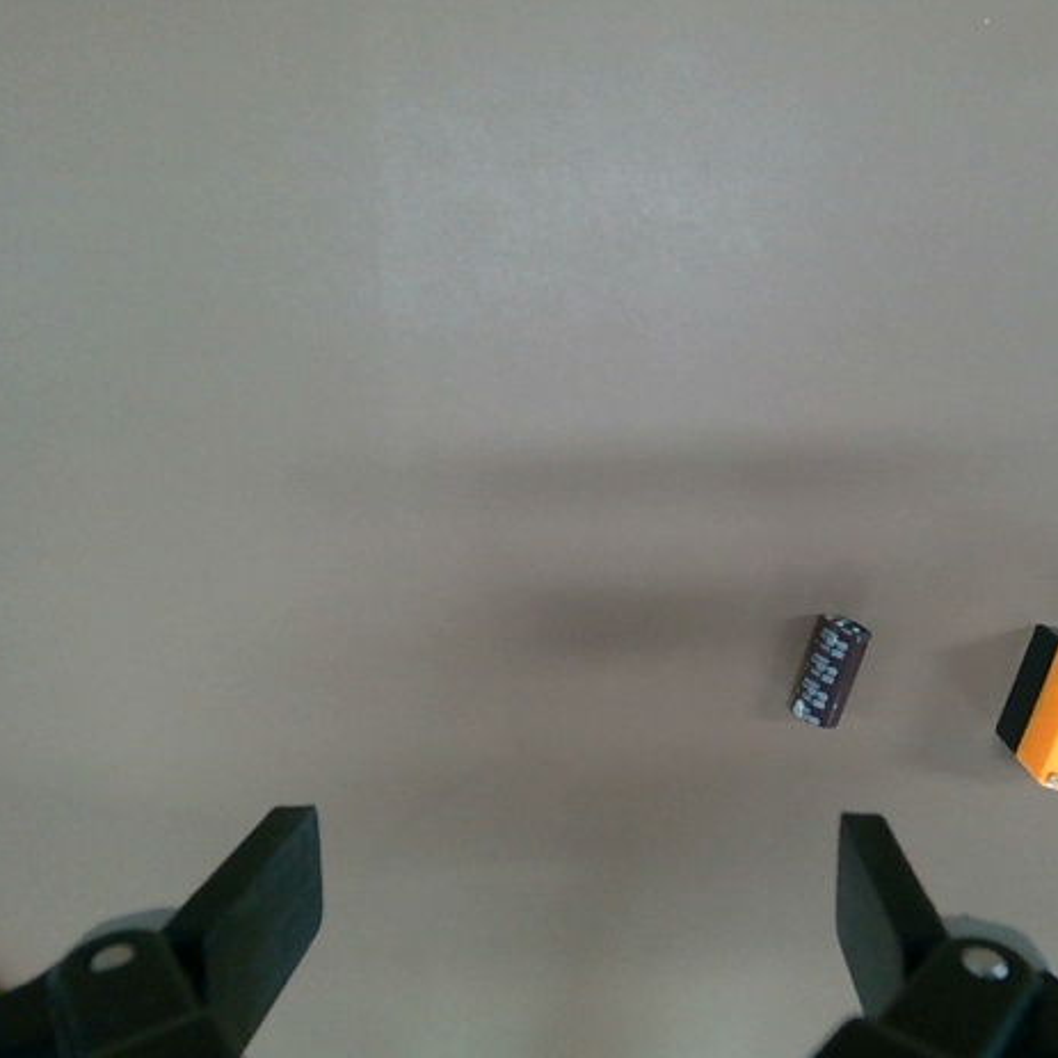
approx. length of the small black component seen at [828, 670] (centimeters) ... 6.8
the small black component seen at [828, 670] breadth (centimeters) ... 3.2
